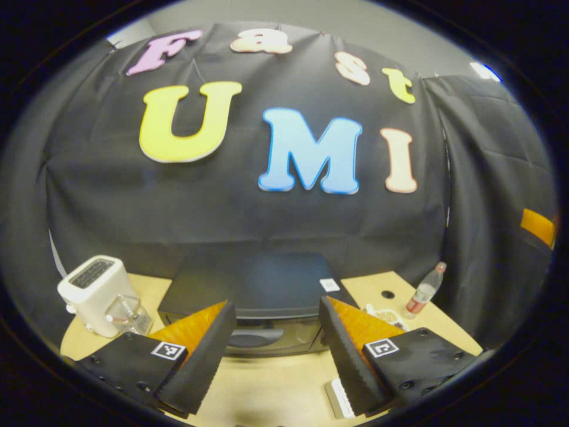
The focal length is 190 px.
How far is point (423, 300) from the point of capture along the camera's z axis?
13.89 inches

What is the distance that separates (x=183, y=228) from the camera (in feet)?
1.799

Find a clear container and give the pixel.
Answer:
(130, 321)

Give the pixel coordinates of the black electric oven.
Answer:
(255, 283)

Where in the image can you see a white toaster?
(95, 292)

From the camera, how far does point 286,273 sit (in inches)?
13.81

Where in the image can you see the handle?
(253, 338)

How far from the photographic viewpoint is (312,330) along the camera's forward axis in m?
0.254

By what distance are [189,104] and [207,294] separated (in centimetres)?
60.7

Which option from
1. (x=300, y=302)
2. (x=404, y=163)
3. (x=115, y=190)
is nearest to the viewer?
(x=300, y=302)

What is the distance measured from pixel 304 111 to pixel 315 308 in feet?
1.996

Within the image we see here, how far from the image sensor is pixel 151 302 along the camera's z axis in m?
0.379

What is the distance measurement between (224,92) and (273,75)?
177mm

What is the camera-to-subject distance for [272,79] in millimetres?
475

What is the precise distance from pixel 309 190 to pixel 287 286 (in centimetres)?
36.4

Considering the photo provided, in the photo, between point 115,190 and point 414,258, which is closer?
point 115,190

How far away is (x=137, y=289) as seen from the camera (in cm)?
41.5

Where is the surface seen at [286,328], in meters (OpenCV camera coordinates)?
(0.006, 0.199, 0.241)

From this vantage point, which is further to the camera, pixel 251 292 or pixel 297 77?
pixel 297 77

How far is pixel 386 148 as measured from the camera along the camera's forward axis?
579 mm

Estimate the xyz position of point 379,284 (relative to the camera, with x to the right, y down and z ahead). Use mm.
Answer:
(347, 287, 582)

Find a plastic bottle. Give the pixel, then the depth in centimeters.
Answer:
[422, 290], 37.3 centimeters
